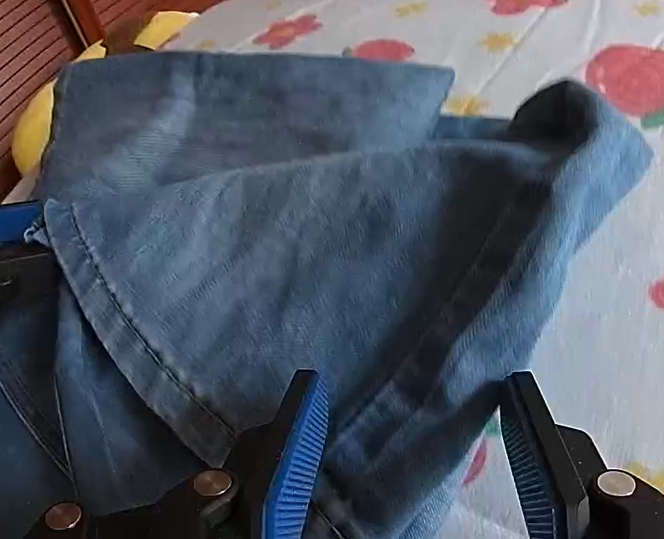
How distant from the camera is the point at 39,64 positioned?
0.72 m

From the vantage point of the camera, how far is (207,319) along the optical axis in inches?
6.37

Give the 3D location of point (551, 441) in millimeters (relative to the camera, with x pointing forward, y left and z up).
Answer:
(82, -38, -31)

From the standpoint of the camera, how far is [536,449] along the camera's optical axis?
3.21 inches

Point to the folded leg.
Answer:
(334, 270)

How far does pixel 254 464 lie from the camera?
0.280 ft

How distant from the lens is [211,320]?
161 mm

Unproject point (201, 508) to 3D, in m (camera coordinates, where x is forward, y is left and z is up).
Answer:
(0.073, 0.021, -0.037)

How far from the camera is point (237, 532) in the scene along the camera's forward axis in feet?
0.23

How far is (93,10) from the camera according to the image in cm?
74.6

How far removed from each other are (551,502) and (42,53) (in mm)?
927

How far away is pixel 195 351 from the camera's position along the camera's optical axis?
15.6cm
